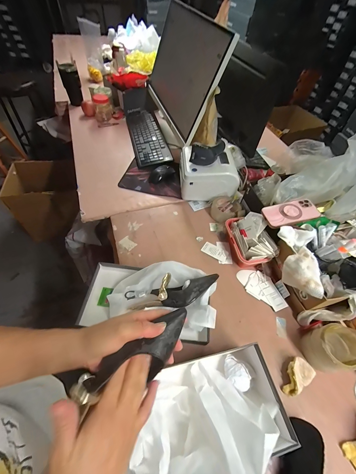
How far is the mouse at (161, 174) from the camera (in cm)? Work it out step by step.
Endpoints: (148, 180), (173, 168)
Real span ~ 11.2 cm
Span in the image = sqrt((173 - 148)**2 + (180 - 168)**2) = 28 px
Focal length ~ 210 px
Depth = focal length * real span / span in the image = 210 * 11.2 / 28 = 84.0 cm
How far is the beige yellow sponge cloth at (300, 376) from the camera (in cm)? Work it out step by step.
Endpoints: (308, 363), (281, 391)
Real span ~ 8.4 cm
Span in the image = sqrt((308 - 281)**2 + (391 - 363)**2) = 39 px
Depth = focal length * real span / span in the image = 210 * 8.4 / 39 = 45.2 cm
